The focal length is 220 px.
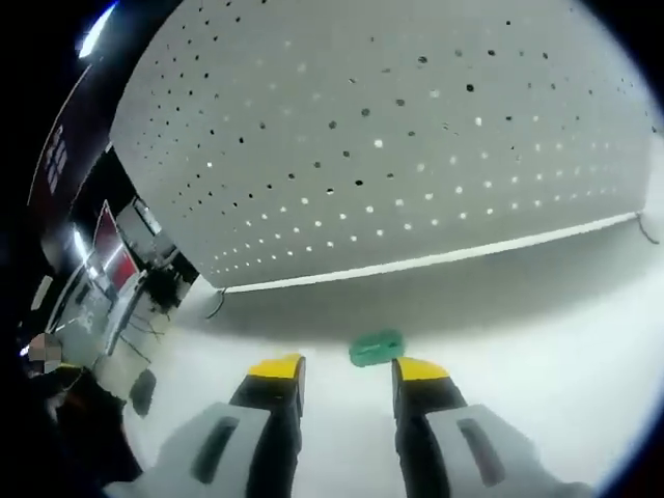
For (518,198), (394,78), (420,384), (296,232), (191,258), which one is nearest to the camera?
(420,384)

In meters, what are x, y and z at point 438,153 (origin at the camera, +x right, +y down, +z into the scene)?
(0.067, -0.074, 0.136)

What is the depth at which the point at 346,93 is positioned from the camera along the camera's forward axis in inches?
4.72

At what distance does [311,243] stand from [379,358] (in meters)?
0.129

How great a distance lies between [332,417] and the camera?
13.5cm

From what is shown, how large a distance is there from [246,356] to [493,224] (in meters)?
0.292

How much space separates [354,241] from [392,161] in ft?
0.285

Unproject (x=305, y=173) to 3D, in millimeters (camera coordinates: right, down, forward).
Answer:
(-32, -67, 170)

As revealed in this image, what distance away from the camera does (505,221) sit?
15.7cm

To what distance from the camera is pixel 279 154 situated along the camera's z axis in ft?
0.526

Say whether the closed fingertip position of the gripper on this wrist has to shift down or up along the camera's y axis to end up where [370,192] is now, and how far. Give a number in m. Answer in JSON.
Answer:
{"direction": "up", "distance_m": 0.106}

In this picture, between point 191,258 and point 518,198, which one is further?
point 191,258

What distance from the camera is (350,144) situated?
0.480ft

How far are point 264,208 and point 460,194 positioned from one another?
0.178m

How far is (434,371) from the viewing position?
8.6 cm

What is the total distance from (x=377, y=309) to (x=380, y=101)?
17.3 cm

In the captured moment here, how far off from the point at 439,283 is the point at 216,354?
0.946 feet

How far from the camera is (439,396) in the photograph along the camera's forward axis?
0.218 feet

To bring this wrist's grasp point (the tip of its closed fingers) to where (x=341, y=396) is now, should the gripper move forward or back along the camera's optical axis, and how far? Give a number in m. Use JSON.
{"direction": "forward", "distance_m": 0.019}

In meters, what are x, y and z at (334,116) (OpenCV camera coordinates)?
(-0.007, -0.098, 0.133)

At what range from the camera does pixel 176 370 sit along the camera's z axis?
0.795 feet

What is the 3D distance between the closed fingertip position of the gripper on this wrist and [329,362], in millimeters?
67

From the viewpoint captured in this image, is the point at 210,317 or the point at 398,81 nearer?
the point at 398,81

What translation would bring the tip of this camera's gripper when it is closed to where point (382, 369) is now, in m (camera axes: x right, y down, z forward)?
(0.018, 0.034, 0.025)

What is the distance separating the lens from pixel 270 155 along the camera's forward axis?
0.532 ft

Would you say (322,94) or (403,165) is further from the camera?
(403,165)

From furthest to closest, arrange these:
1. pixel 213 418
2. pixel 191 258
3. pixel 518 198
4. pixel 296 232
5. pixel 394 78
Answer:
pixel 191 258 → pixel 296 232 → pixel 518 198 → pixel 394 78 → pixel 213 418
